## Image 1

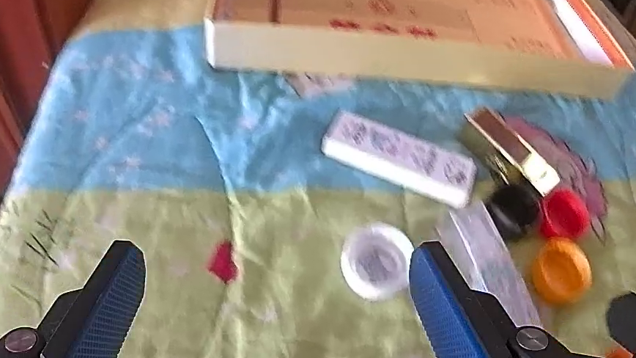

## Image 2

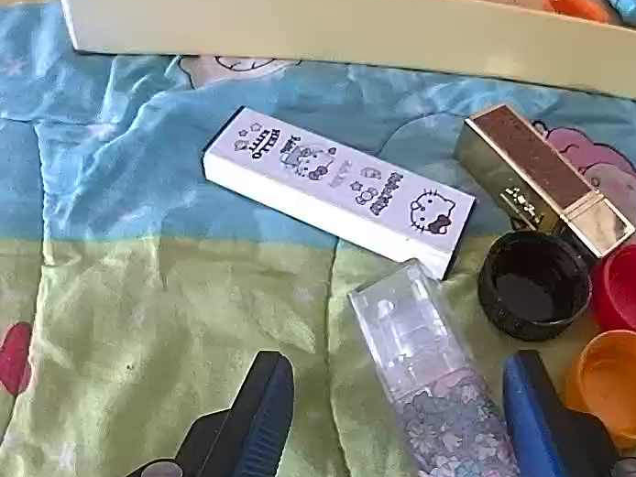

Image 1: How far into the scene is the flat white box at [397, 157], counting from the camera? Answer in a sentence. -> The flat white box at [397, 157] has a depth from the camera of 21.7 cm.
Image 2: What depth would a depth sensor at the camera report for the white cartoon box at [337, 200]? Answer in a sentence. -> The image puts the white cartoon box at [337, 200] at a depth of 15.2 cm.
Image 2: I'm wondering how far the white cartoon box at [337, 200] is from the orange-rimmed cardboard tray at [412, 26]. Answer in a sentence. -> As the crow flies, the orange-rimmed cardboard tray at [412, 26] to the white cartoon box at [337, 200] is 7.6 cm.
